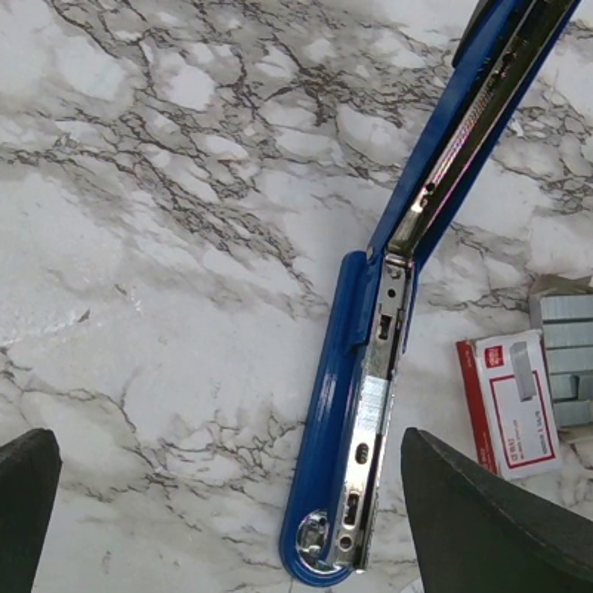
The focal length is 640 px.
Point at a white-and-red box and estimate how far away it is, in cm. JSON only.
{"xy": [503, 361], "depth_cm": 30.2}
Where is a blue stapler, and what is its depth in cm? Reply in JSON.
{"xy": [329, 518], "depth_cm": 27.0}
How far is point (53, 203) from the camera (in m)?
0.275
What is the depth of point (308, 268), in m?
0.300
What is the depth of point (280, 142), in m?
0.302
